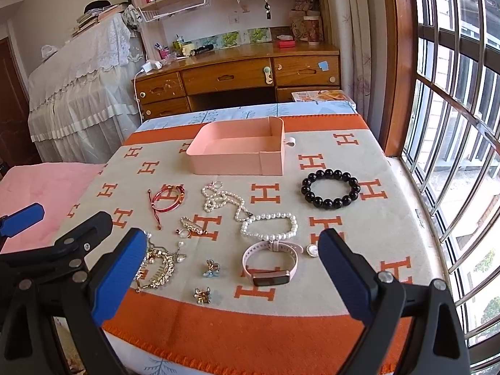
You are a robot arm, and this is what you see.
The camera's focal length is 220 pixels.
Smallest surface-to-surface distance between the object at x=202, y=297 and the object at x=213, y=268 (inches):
1.0
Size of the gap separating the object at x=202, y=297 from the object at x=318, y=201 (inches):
7.2
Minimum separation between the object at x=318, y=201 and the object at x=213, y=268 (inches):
6.1
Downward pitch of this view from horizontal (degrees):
43
